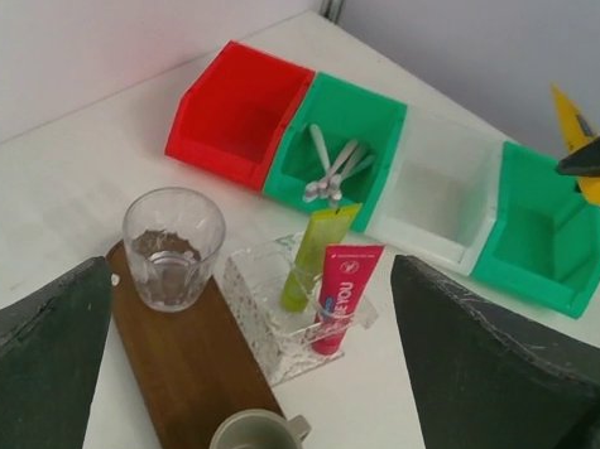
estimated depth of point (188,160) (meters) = 0.606
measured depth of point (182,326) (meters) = 0.486
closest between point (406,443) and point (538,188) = point (406,443)
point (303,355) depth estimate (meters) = 0.522
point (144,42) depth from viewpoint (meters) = 0.665
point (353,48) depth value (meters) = 0.876
